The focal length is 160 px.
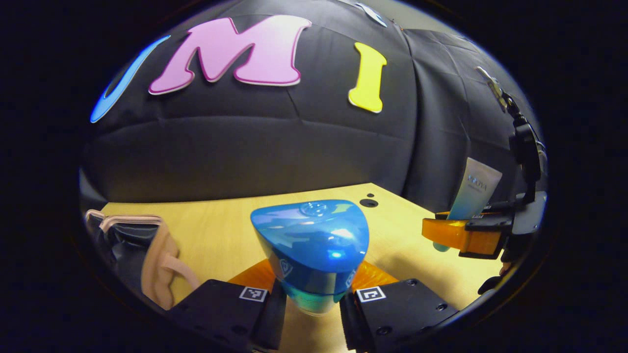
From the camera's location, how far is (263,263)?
108 millimetres

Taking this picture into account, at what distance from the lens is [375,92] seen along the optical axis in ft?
1.370

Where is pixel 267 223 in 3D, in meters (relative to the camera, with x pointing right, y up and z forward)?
(-0.020, -0.023, 0.065)

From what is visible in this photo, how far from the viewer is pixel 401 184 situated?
669mm

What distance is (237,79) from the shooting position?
245 millimetres

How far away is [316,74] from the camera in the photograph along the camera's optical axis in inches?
12.46

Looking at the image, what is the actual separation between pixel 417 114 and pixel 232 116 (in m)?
0.743

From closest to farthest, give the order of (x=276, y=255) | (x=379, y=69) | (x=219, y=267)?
(x=276, y=255)
(x=219, y=267)
(x=379, y=69)

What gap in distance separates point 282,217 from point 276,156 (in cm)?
33.5

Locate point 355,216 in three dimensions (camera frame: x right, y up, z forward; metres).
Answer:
(0.020, -0.021, 0.073)

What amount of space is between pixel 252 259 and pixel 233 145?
10.82 inches

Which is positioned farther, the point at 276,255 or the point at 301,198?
the point at 301,198

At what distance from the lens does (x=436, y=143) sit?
1.758ft

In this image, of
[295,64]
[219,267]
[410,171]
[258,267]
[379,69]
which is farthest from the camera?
[410,171]

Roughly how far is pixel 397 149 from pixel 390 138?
7.5cm

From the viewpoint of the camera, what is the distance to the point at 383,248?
27.2 centimetres

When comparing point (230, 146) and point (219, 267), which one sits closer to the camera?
point (219, 267)

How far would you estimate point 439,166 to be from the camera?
0.549 meters

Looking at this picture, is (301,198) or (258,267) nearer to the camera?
(258,267)

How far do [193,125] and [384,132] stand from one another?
0.578 meters

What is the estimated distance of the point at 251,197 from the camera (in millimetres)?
422

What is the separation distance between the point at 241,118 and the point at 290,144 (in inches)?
5.69

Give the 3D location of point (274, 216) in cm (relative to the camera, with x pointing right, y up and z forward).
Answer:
(-1.8, -1.9, 6.8)
